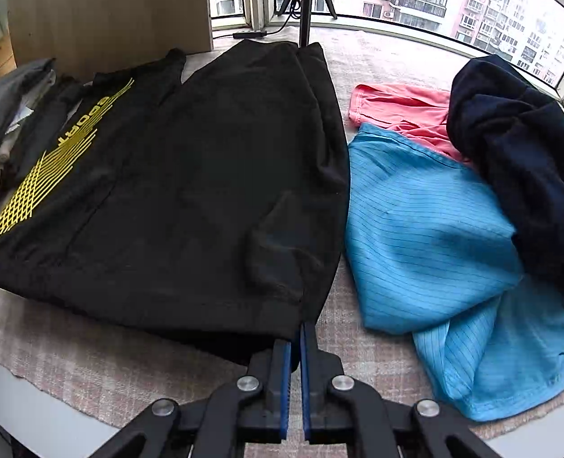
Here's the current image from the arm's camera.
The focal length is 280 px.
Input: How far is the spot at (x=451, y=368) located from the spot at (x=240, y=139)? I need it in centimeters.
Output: 24.4 centimeters
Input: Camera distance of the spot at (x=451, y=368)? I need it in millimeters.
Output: 133 millimeters
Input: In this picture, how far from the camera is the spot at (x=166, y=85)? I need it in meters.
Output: 0.307 meters
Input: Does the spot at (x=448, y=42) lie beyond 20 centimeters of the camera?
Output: Yep
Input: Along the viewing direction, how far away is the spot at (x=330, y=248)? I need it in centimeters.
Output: 17.3 centimeters
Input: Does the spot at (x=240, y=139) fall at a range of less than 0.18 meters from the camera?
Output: Nope
